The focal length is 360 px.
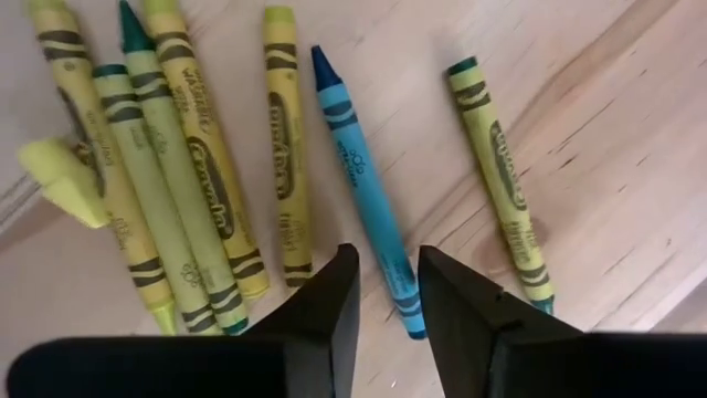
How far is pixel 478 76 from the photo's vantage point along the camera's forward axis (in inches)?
4.03

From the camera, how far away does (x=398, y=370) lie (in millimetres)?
123

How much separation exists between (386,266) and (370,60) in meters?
0.062

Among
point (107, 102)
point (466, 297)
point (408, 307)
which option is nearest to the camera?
point (466, 297)

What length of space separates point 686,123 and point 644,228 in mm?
38

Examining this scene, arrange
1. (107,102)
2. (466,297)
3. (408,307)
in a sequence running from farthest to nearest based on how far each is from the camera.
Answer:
(408,307)
(107,102)
(466,297)

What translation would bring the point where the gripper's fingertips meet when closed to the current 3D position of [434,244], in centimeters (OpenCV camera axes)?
(1.4, -0.3, 0.8)

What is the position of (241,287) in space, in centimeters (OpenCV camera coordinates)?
(-3.5, 2.6, 10.5)

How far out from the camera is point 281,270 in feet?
0.361

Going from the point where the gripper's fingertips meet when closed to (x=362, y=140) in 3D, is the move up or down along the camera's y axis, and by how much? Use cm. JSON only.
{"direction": "up", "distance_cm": 3.5}

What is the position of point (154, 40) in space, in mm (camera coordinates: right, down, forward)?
(-53, -41, 91)

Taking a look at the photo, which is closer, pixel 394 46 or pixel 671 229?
pixel 394 46

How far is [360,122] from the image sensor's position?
4.24 inches

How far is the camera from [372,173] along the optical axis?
0.104 metres

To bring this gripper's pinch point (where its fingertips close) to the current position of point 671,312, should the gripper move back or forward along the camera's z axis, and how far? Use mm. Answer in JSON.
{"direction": "forward", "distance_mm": 26}

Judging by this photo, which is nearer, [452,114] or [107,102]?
[107,102]

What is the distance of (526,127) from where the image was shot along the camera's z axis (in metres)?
0.115

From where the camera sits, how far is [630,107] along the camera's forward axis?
119 mm

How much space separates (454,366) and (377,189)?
5.0 cm

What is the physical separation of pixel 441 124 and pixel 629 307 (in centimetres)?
10.0

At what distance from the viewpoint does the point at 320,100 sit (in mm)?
100

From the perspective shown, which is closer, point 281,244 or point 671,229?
point 281,244

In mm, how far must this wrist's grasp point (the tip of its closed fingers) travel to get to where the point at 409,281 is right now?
8

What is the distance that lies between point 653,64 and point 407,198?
3.68 inches

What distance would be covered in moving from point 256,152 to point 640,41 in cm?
12.7

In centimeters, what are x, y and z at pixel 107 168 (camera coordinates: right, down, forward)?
(-6.6, -0.8, 9.3)

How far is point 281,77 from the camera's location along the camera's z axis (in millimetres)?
95
